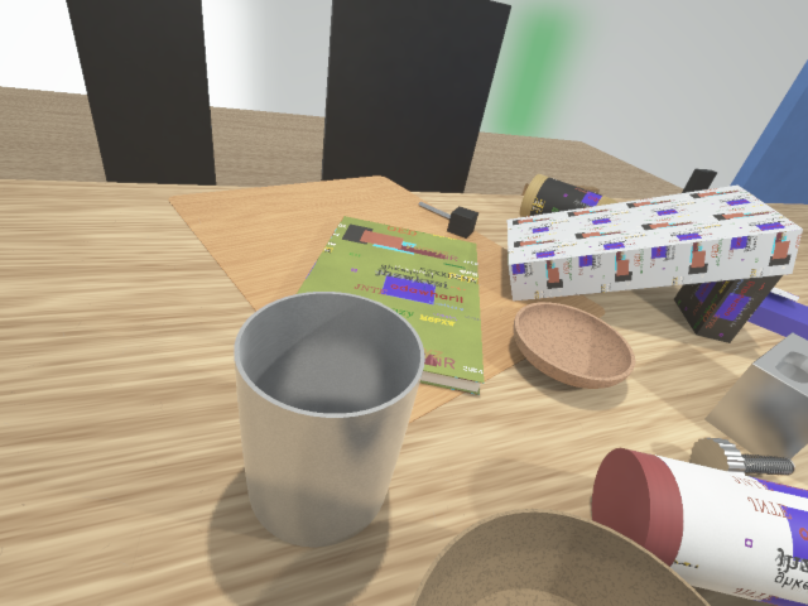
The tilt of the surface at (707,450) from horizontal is 90°.
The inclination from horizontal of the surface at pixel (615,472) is 90°.
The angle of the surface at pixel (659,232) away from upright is 67°.
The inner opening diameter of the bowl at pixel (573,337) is 0.09 m.
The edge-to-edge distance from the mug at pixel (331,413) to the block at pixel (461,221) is 0.28 m.
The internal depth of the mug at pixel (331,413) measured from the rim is 0.09 m.
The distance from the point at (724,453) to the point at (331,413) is 0.24 m.
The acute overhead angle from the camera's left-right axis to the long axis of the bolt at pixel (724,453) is 3°.
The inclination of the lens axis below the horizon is 34°.
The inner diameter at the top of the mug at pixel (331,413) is 0.07 m.
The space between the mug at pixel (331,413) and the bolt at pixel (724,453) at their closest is 0.20 m.
